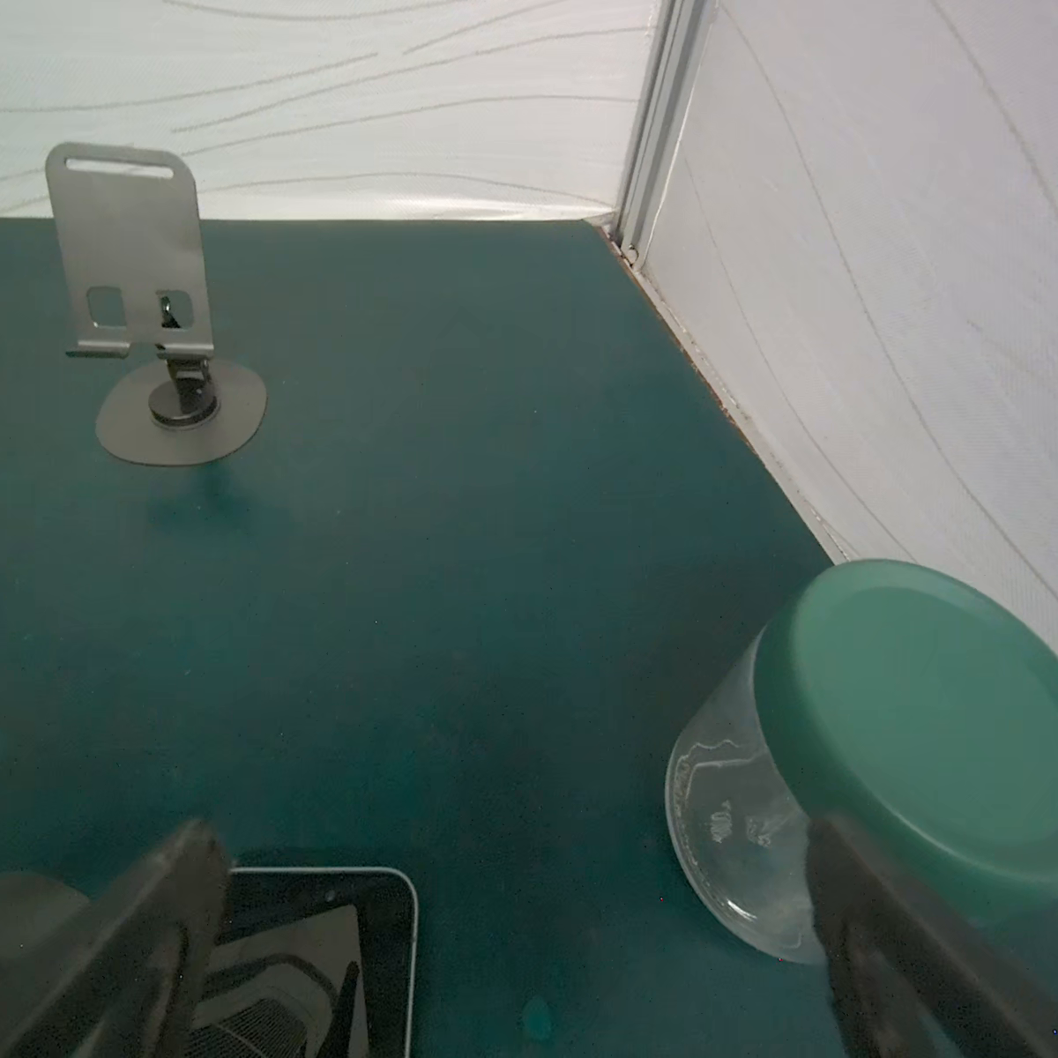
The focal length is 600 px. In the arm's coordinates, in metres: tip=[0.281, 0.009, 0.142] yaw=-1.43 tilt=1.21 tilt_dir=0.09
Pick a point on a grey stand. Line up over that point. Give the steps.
Grey stand: at (183, 409)
Going straight down, the gripper lands at: (454, 972)
Error right in the picture ≈ -0.161 m
Error up in the picture ≈ 0.232 m
Picture right, in the arm's axes = (cos(yaw), sin(yaw)) = (cos(-1.43), sin(-1.43)) = (0.140, -0.990)
Picture up, in the arm's axes = (-sin(yaw), cos(yaw)) = (0.990, 0.140)
Move = error right · picture right + error up · picture up = -0.161 · (0.140, -0.990) + 0.232 · (0.990, 0.140) = (0.207, 0.192) m
Target = tip + move = (0.281, 0.009) + (0.207, 0.192) = (0.488, 0.201) m
Length of the move = √(0.207² + 0.192²) = 0.282 m
Lined up already (within 0.02 m)? 0.282 ≥ 0.02, so no
